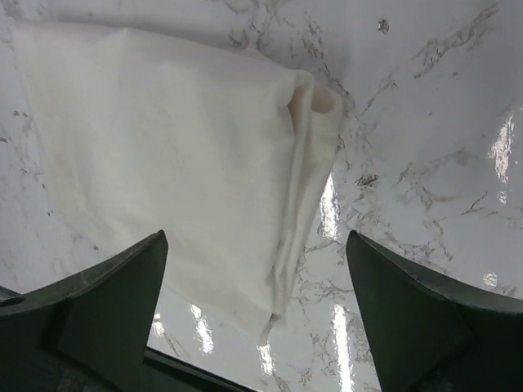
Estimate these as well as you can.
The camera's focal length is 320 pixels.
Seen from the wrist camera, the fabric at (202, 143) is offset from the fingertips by 3.5cm left.
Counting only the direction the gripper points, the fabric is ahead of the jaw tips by 8.1cm.
